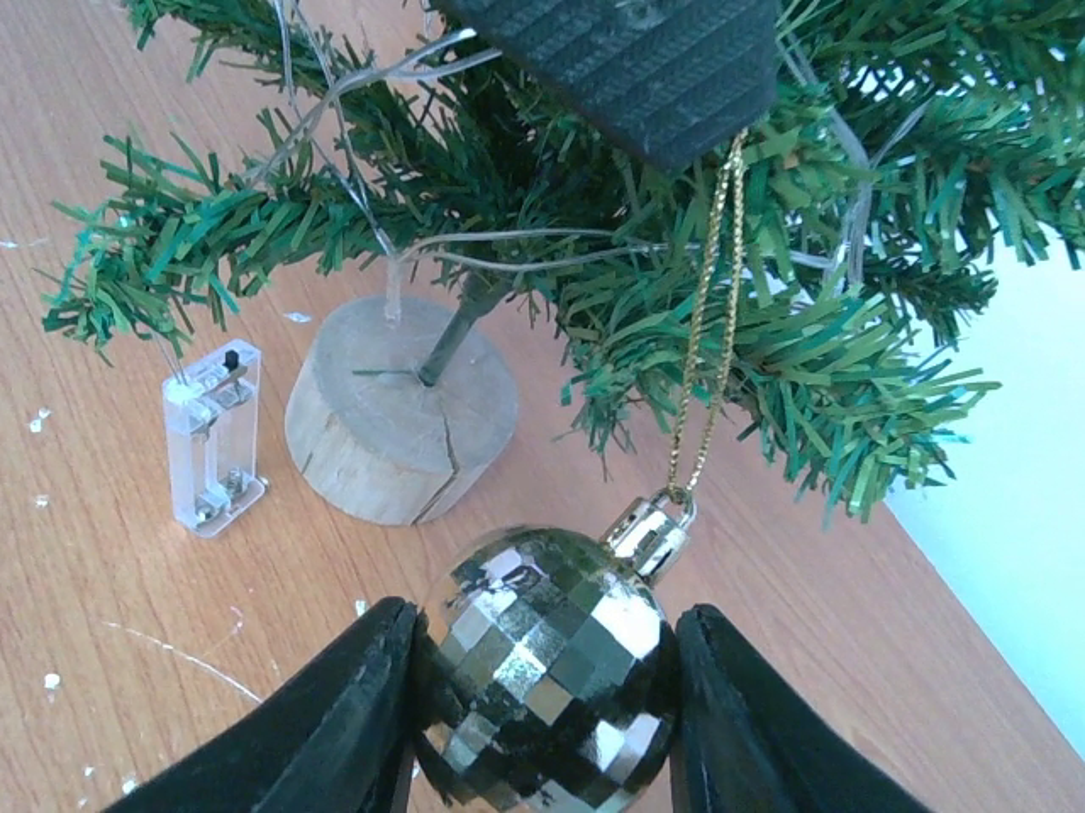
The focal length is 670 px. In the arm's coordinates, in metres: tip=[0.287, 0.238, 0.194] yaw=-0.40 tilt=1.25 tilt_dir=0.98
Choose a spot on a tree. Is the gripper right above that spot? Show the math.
Tree: pixel (918, 143)
Where the gripper would land: (552, 629)
Offset right in the picture ≈ 0.067 m
Offset up in the picture ≈ 0.112 m
Picture right, in the arm's axes = (cos(yaw), sin(yaw)) = (cos(-0.40), sin(-0.40)) = (0.921, -0.389)
Picture up, in the arm's axes = (-sin(yaw), cos(yaw)) = (0.389, 0.921)
Move = offset right · picture right + offset up · picture up = 0.067 · (0.921, -0.389) + 0.112 · (0.389, 0.921) = (0.105, 0.077) m
New position = tip + move = (0.287, 0.238) + (0.105, 0.077) = (0.392, 0.315) m
Length of the move = √(0.105² + 0.077²) = 0.130 m
Lined up (within 0.02 m)? 0.130 ≥ 0.02, so no
